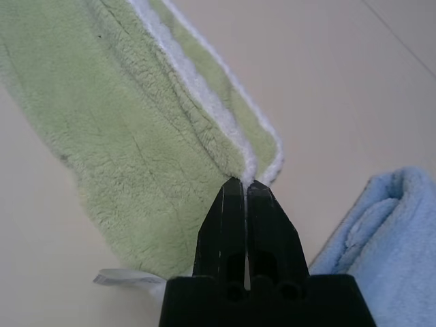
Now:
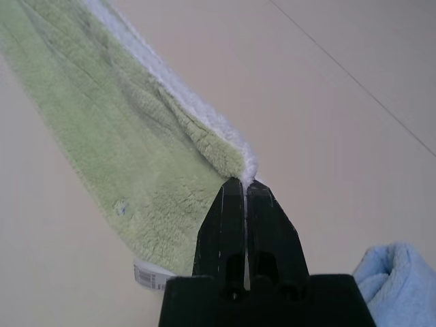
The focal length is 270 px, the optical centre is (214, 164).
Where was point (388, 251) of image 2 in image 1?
[394, 177]
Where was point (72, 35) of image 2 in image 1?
out of view
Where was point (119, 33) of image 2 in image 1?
out of view
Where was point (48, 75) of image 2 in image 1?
out of view
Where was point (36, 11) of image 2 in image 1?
out of view
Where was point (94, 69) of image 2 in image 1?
out of view
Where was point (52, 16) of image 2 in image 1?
out of view
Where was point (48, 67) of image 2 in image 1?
out of view
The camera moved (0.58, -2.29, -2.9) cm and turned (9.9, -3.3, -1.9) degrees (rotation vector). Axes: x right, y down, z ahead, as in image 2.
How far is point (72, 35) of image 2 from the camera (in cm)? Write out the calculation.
Same point in image 1: out of view, so can't triangulate
Depth ≈ 21.3 cm
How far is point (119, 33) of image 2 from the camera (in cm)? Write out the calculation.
Same point in image 1: out of view, so can't triangulate
Depth ≈ 21.6 cm
